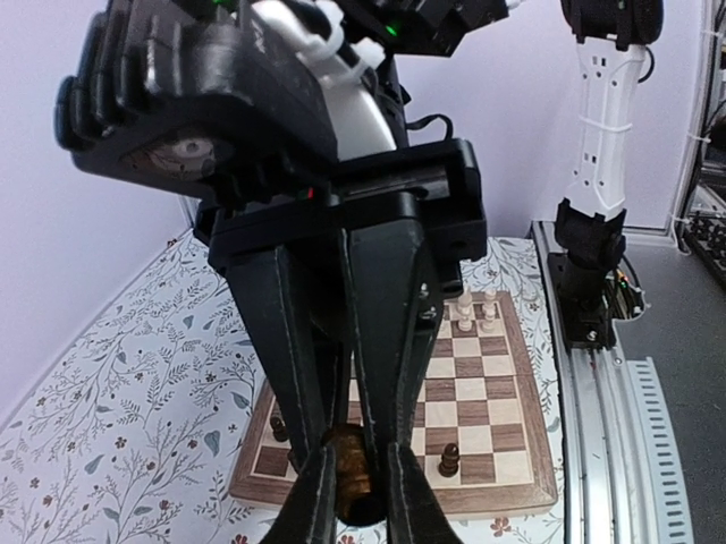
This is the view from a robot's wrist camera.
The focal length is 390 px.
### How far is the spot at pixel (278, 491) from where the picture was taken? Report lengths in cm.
29.5

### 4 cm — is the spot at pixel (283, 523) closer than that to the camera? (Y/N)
N

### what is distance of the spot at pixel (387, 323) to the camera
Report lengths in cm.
10.1

